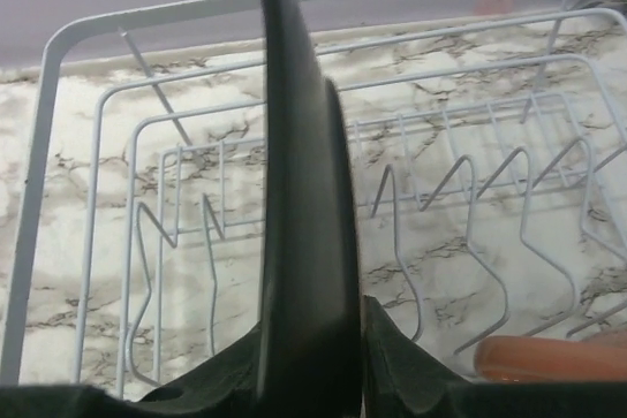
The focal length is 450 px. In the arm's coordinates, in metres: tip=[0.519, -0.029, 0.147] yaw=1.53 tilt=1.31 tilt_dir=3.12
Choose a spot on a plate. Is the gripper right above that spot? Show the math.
Plate: at (309, 200)
Where the gripper would land: (328, 308)
Offset right in the picture ≈ 0.003 m
Offset up in the picture ≈ 0.004 m
Picture right, in the arm's axes = (cos(yaw), sin(yaw)) = (cos(1.53), sin(1.53)) = (0.041, 0.999)
Picture up, in the arm's axes = (-sin(yaw), cos(yaw)) = (-0.999, 0.041)
Move = offset right * picture right + offset up * picture up = 0.003 * (0.041, 0.999) + 0.004 * (-0.999, 0.041) = (-0.004, 0.003) m
New position = tip + move = (0.519, -0.029) + (-0.004, 0.003) = (0.515, -0.026) m
Length of the move = sqrt((-0.004)^2 + 0.003^2) = 0.005 m
Lined up (within 0.02 m)? 0.005 < 0.02, so yes
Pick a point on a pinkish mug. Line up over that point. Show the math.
Pinkish mug: at (597, 356)
Where the gripper would land: (328, 308)
Offset right in the picture ≈ 0.092 m
Offset up in the picture ≈ -0.013 m
Picture right, in the arm's axes = (cos(yaw), sin(yaw)) = (cos(1.53), sin(1.53)) = (0.041, 0.999)
Picture up, in the arm's axes = (-sin(yaw), cos(yaw)) = (-0.999, 0.041)
Move = offset right * picture right + offset up * picture up = 0.092 * (0.041, 0.999) + (-0.013) * (-0.999, 0.041) = (0.017, 0.091) m
New position = tip + move = (0.519, -0.029) + (0.017, 0.091) = (0.536, 0.062) m
Length of the move = sqrt(0.017^2 + 0.091^2) = 0.093 m
Lined up already (within 0.02 m)? 0.093 >= 0.02, so no
